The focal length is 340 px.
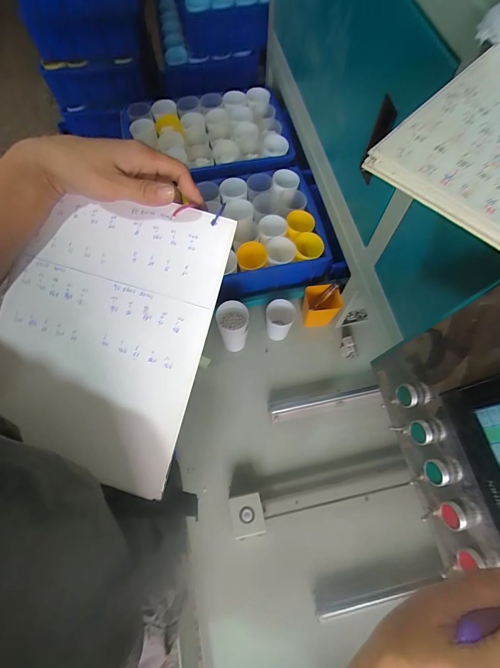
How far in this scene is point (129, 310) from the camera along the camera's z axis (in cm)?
34.1

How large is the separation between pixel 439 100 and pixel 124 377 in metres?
0.35

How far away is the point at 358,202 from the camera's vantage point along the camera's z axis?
2.558ft

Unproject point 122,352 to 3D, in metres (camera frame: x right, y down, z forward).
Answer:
(-0.130, 0.018, 0.345)

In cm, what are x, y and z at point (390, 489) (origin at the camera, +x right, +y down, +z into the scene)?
(28.4, 31.4, 68.1)

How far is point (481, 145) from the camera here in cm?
22.6

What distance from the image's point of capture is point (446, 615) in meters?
0.20

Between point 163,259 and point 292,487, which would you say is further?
point 292,487

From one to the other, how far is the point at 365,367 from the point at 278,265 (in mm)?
320

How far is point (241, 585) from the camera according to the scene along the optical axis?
62.4 cm

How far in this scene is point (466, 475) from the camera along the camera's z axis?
13.96 inches

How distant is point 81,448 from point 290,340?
54.5cm

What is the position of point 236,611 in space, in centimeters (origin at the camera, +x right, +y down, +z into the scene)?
(-2.4, 49.3, 60.0)

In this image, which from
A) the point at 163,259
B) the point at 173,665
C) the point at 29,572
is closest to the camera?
the point at 29,572

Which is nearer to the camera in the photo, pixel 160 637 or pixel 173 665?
pixel 160 637

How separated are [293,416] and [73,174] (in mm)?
605

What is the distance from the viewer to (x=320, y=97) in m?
0.78

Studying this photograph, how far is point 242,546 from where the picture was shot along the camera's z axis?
0.66 meters

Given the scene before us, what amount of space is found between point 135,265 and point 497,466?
397 millimetres

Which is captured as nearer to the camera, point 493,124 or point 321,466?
point 493,124

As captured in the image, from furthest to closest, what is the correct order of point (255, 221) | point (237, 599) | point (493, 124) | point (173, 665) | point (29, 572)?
point (173, 665) > point (255, 221) > point (237, 599) > point (493, 124) > point (29, 572)

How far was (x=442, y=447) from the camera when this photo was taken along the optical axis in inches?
15.03
